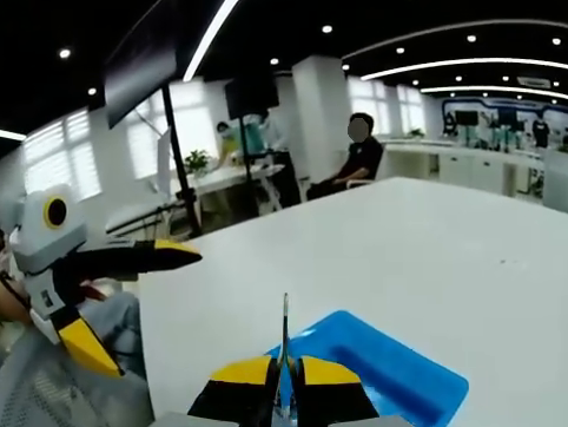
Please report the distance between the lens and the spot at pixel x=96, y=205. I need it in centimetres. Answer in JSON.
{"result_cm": 328}
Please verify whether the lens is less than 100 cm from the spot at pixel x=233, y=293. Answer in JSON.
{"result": true}
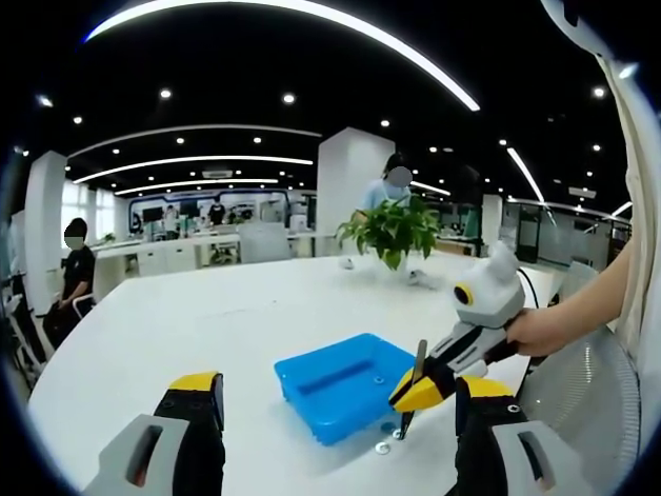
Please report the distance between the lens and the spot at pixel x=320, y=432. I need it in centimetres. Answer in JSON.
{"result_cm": 16}
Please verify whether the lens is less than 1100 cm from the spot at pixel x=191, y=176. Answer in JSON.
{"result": true}
